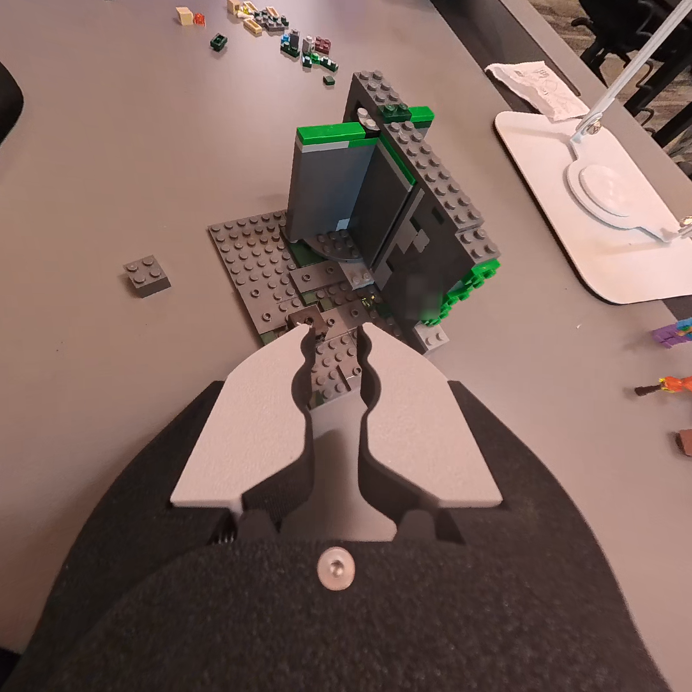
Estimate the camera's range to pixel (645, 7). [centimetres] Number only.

111.5

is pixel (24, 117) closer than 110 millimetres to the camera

No

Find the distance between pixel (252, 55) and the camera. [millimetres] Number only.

270

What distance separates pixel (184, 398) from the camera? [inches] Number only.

6.0

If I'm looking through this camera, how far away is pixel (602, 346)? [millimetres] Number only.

239

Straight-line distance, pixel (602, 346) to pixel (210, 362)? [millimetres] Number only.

272

